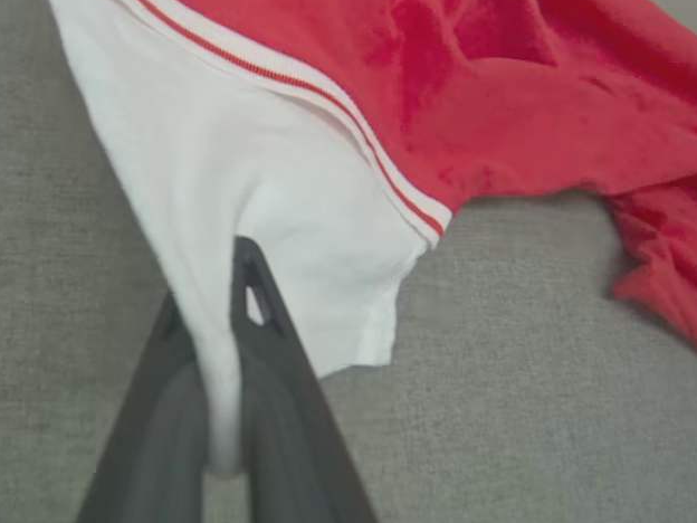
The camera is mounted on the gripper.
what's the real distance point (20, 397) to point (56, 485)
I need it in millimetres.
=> Roughly 27 millimetres.
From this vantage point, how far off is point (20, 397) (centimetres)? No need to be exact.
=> Roughly 15 centimetres.
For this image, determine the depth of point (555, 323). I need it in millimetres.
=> Roughly 259 millimetres.
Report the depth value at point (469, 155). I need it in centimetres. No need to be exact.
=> Roughly 23 centimetres.
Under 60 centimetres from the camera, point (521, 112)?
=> Yes.
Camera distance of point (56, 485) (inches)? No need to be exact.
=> Roughly 6 inches.
